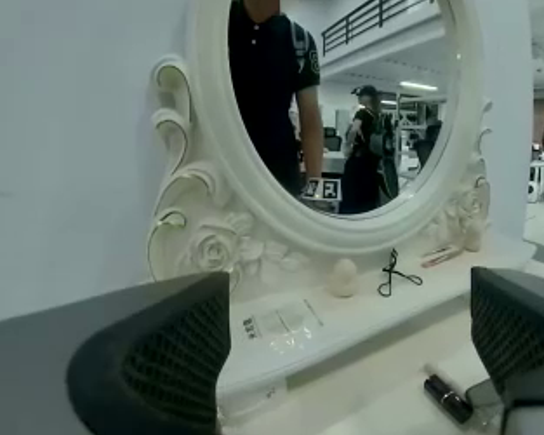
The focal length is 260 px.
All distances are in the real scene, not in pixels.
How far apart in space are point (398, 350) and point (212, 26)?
0.532 metres

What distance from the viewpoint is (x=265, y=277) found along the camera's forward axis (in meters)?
0.403

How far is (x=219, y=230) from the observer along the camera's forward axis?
1.172 feet

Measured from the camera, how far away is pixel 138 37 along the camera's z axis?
0.966 feet

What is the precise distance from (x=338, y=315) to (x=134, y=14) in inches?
19.17

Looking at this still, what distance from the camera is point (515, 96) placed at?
0.483 metres

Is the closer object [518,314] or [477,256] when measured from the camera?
[518,314]

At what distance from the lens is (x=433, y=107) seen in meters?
0.426

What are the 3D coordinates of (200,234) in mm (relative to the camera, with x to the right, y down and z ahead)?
(-90, 22, 353)

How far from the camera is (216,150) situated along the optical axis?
0.320m

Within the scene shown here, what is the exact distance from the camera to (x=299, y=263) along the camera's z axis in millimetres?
411

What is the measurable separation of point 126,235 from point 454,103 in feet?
2.062

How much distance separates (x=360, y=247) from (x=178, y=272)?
26.5cm

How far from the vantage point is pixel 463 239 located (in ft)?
1.536

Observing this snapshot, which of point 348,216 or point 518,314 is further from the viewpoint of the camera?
point 348,216

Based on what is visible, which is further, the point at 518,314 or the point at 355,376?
the point at 355,376

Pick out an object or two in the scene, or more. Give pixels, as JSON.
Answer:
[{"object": "bare white panel", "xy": [7, 54]}]

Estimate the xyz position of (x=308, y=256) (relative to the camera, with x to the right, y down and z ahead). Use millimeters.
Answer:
(54, 60, 409)
